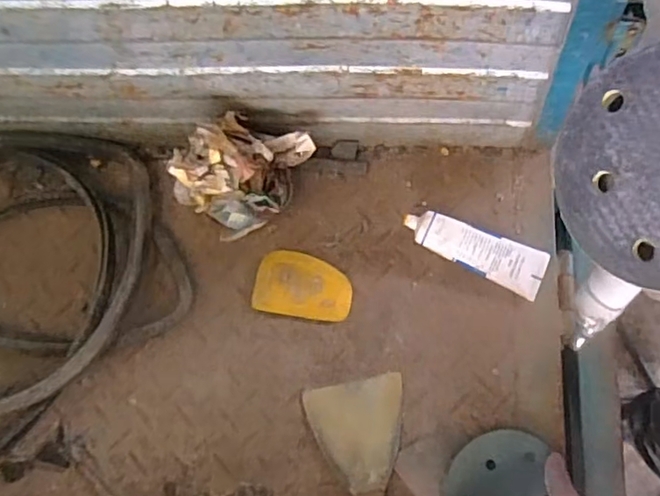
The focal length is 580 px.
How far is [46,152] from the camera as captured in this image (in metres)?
0.692

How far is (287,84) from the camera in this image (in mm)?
554

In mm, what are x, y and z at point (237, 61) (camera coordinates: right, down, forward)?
(-79, -163, 530)

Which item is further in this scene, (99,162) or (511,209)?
(99,162)

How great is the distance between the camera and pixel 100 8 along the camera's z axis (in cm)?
47.6

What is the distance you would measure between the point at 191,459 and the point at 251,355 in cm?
11.1

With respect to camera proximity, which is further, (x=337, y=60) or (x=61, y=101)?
(x=61, y=101)

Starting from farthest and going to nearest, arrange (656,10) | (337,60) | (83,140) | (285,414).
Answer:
(656,10)
(83,140)
(285,414)
(337,60)

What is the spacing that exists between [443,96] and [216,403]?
1.223 feet

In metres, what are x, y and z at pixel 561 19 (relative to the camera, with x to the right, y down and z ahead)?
(0.175, -0.173, 0.419)

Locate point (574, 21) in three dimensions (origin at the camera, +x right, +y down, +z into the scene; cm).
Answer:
(18.6, -17.2, 41.9)

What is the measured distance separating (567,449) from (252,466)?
0.300 m

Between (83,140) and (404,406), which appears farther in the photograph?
(83,140)

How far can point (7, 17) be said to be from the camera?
500 millimetres

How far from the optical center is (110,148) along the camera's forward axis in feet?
2.265

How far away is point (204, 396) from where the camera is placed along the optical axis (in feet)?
1.975

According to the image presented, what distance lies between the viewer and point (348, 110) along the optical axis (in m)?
0.589

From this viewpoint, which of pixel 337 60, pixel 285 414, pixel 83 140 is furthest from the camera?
pixel 83 140

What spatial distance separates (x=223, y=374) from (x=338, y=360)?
11.6 cm

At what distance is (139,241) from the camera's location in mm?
623

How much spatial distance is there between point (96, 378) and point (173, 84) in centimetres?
30.0

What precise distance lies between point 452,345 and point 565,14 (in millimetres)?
320

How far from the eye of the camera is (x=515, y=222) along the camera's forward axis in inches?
23.38
